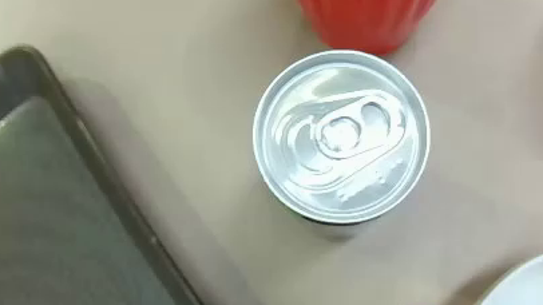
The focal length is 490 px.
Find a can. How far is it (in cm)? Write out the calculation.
Pixel: (341, 122)
Edge pixels: (253, 137), (429, 137)
Size in the image = 429 − 253 = 176 px
Physical size ≈ 5.0 cm
Distance = focal length × physical size / size in the image = 490 × 5.0 / 176 = 13.9 cm
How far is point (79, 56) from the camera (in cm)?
28.6
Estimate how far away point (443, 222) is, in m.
0.229
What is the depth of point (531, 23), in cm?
24.3
